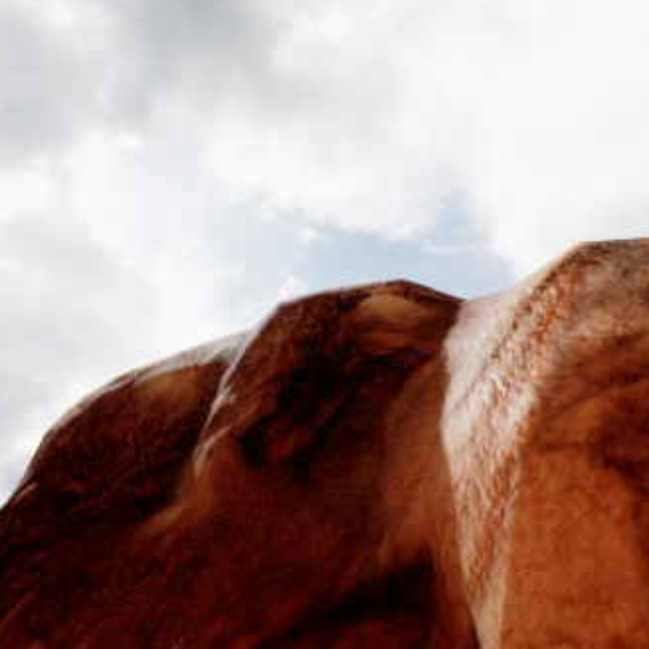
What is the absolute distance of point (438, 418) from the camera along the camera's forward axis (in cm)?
591

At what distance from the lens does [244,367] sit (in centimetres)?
924

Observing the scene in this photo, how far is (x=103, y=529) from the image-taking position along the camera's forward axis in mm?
9452

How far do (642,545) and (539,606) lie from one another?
66cm

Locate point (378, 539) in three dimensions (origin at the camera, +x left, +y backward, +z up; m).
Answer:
(-0.49, -5.80, -1.95)

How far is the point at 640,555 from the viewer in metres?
3.34

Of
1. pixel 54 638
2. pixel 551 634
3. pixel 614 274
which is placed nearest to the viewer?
pixel 551 634

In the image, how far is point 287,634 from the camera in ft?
18.4

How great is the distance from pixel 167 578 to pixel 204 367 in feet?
14.1

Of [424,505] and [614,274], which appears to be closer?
[614,274]

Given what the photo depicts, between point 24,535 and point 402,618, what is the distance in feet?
26.8

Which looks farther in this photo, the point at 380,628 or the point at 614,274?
the point at 380,628

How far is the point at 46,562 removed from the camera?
946cm

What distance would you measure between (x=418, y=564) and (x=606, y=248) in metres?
3.16

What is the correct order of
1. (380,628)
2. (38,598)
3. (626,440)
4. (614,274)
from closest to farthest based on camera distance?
1. (626,440)
2. (614,274)
3. (380,628)
4. (38,598)

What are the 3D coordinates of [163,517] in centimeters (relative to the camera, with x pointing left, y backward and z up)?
(213, -846, -255)

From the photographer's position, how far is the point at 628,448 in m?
3.70

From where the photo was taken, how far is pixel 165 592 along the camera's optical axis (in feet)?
23.1

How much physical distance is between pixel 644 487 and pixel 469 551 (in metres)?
1.31

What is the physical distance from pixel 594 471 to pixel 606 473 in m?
0.07

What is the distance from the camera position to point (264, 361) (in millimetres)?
9023

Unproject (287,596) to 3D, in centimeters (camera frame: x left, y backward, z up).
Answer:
(34, -597, -253)

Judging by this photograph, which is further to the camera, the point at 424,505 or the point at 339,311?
the point at 339,311
